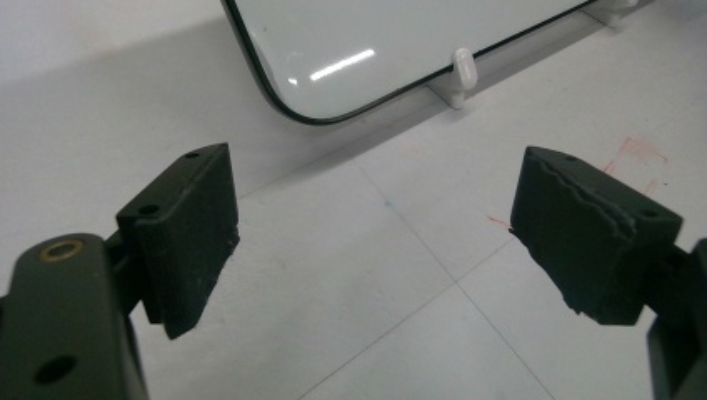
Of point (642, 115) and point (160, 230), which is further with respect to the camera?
point (642, 115)

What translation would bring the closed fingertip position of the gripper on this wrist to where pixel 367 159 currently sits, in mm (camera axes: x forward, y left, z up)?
(90, -3, 18)

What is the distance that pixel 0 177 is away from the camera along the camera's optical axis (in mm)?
176

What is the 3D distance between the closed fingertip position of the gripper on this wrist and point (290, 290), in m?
0.07

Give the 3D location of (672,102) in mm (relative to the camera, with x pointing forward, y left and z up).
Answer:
(240, -213, 65)

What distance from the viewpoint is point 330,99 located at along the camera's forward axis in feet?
0.57

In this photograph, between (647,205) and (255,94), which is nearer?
(647,205)

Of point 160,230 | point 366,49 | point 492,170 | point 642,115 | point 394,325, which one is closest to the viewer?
point 160,230

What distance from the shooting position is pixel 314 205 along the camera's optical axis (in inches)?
7.08

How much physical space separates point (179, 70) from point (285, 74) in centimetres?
10.6

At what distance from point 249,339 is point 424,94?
0.17 meters

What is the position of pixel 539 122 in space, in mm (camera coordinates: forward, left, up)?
(221, -114, 48)

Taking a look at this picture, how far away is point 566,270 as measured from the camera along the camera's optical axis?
0.08 m

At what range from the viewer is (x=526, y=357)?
0.15 meters

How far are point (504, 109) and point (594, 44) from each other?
113 mm

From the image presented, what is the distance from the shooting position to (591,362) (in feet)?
0.49

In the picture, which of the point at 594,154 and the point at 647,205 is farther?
the point at 594,154

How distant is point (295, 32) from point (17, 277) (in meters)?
0.13

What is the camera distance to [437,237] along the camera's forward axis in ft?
0.57

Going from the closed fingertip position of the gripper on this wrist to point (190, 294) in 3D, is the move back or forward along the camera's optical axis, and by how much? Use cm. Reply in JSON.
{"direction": "back", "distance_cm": 3.2}

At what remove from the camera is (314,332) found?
0.15 meters

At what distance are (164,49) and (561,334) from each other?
277 mm

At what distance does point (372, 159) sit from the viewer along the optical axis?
198 millimetres

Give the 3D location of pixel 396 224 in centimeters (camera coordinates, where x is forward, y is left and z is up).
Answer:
(17.8, -2.1, -1.2)

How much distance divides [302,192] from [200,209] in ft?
0.34

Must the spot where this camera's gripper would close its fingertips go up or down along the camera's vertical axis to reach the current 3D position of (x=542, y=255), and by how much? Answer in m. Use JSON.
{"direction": "down", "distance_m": 0.019}

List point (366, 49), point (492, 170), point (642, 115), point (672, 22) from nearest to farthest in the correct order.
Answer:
point (366, 49)
point (492, 170)
point (642, 115)
point (672, 22)
